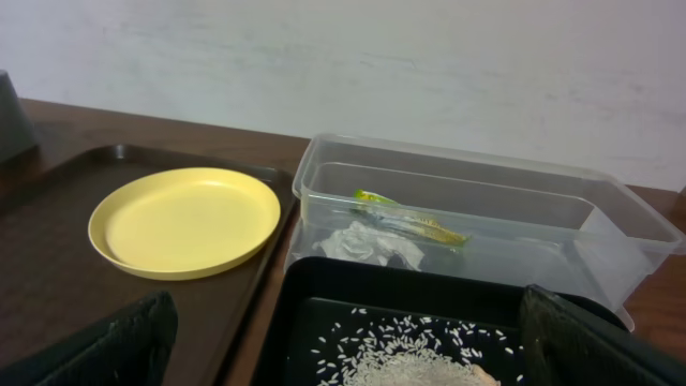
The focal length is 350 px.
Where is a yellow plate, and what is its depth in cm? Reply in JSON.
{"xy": [184, 223], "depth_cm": 37.6}
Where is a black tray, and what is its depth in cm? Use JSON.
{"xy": [65, 288], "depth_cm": 29.0}
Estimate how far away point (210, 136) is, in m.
0.579
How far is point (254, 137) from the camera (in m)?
0.595
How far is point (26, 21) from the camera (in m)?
0.564
